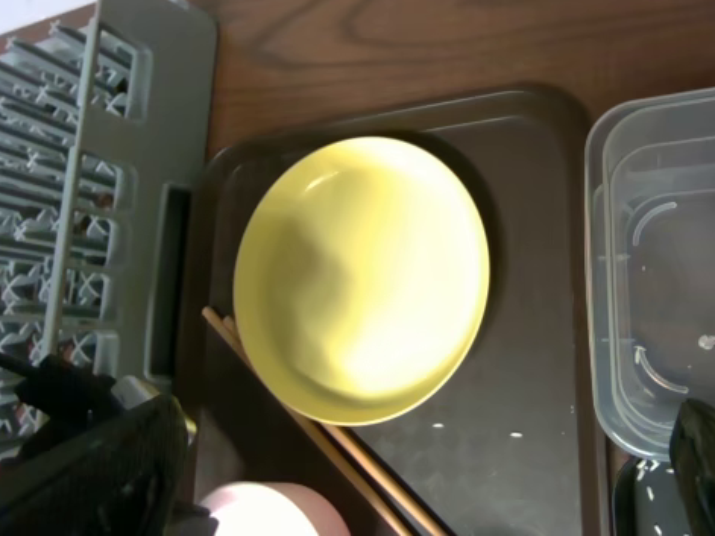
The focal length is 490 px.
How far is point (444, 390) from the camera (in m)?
0.301
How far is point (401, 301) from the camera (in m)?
0.319
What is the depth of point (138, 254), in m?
0.357
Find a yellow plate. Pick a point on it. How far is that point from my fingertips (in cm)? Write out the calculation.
Where the fingertips would meet: at (421, 441), depth ≈ 9.5 cm
Yellow plate: at (363, 264), depth ≈ 33.5 cm
Ahead = object depth - fingertip depth = 33.5 - 9.5 = 24.0 cm
Right of the fingertips ≈ -4.0 cm
Down from the fingertips ≈ -3.2 cm
Total distance = √(ahead² + right² + down²) = √(24.0² + (-4.0)² + (-3.2)²) = 24.5 cm
